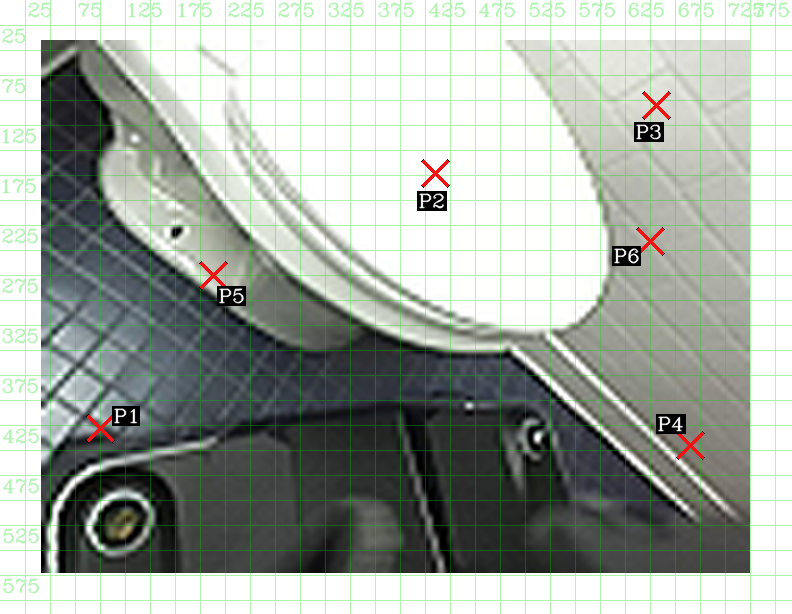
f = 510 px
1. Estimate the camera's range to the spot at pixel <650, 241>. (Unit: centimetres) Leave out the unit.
79.3
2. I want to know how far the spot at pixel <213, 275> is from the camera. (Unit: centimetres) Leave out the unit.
80.0
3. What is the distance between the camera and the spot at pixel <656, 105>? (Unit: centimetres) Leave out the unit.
63.4
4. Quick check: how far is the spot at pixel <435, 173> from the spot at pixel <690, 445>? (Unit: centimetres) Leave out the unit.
105.5
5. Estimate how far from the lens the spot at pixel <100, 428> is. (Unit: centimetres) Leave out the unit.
70.0
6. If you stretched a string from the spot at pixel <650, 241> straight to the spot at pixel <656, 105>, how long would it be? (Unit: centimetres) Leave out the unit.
22.9
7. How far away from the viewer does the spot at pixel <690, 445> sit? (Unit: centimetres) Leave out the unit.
118.9
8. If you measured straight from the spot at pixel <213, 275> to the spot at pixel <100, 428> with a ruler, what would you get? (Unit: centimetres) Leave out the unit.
27.4
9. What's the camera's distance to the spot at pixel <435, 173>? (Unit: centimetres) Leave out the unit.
49.7
